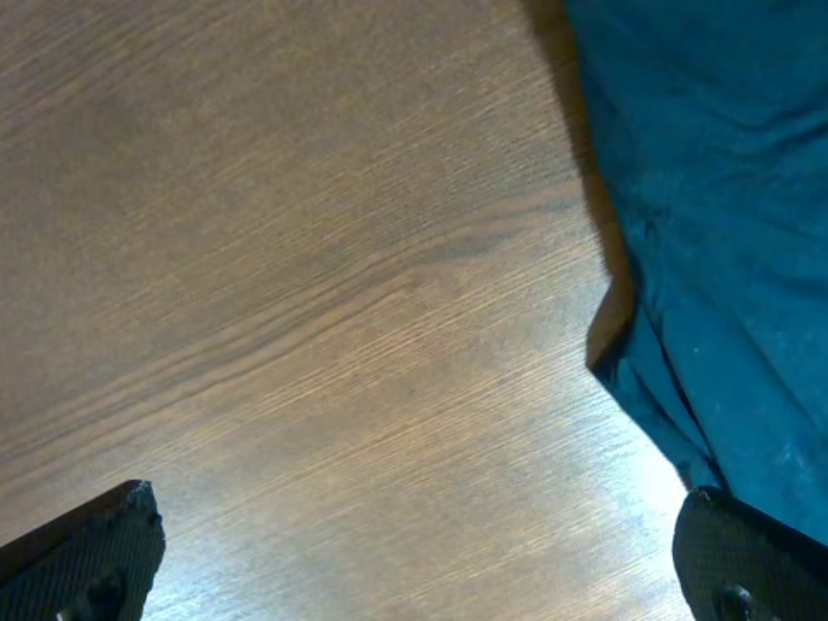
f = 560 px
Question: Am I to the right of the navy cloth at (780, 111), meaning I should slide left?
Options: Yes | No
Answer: No

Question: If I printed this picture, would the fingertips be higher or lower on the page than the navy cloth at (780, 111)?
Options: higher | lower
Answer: lower

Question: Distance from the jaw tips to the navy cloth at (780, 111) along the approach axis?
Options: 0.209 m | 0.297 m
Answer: 0.209 m

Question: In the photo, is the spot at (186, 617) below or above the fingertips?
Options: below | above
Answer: below

